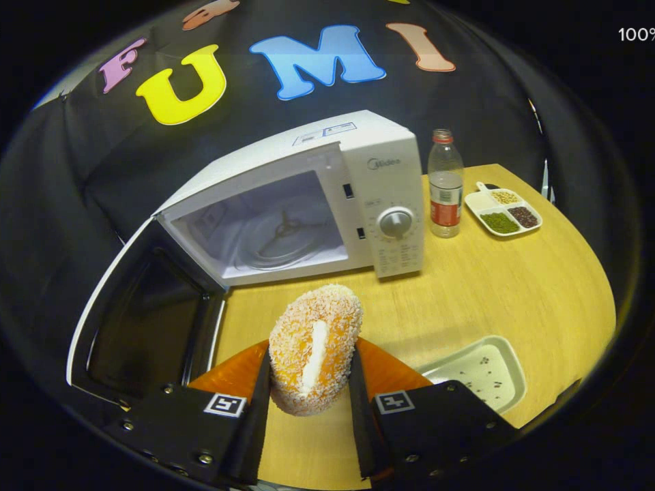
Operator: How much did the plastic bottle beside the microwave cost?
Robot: I can't tell its price from the photo.
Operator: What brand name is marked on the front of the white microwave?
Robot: Midea
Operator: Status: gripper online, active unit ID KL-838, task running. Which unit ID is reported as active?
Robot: Unit ID KL-838
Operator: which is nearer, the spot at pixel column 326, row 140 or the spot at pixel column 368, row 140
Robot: The spot at pixel column 368, row 140.
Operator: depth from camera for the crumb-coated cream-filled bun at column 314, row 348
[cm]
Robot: 10.9 cm.
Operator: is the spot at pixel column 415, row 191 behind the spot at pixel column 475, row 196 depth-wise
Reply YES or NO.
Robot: NO.
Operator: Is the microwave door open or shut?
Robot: Open
